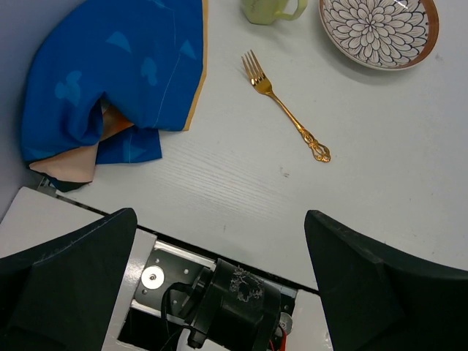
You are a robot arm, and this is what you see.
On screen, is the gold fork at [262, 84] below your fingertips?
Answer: no
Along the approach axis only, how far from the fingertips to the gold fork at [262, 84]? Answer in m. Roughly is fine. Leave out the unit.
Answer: 0.31
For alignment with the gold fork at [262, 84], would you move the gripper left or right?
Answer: right
